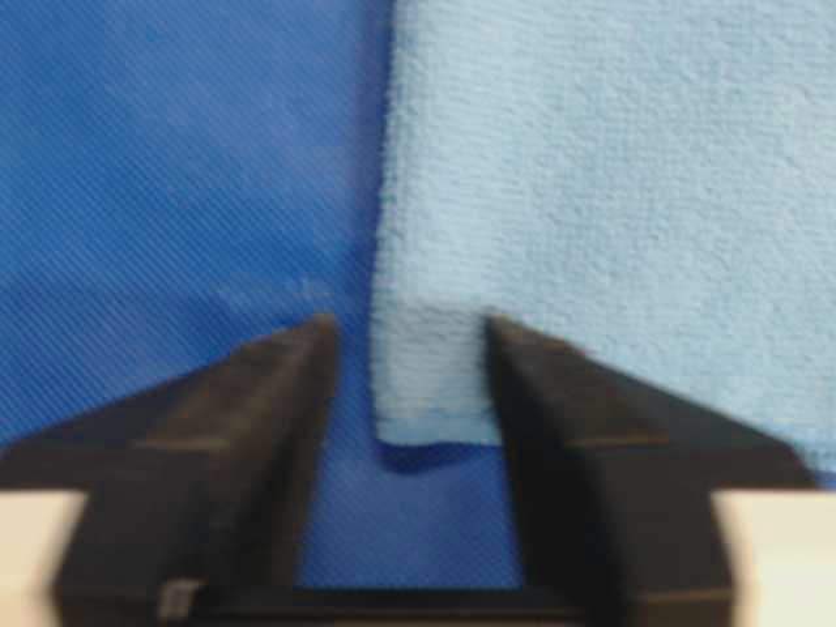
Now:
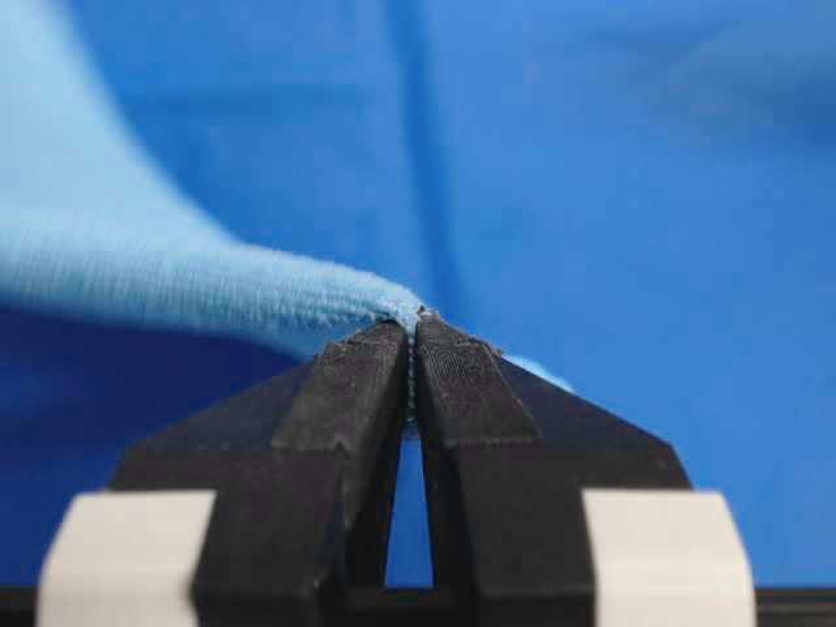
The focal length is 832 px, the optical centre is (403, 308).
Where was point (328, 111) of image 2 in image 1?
out of view
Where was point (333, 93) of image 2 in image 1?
out of view
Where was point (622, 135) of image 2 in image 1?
out of view
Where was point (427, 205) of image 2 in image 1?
out of view
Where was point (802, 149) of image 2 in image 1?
out of view
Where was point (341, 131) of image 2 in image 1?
out of view
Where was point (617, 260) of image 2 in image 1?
out of view
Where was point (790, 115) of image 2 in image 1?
out of view
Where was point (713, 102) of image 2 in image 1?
out of view
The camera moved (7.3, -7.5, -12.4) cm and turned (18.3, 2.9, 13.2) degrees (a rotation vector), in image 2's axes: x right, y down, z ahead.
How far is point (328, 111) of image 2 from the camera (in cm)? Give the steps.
In image 1: out of view, so can't triangulate
Depth ≈ 34.4 cm
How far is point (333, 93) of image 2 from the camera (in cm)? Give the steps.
In image 1: out of view, so can't triangulate
Depth ≈ 34.7 cm
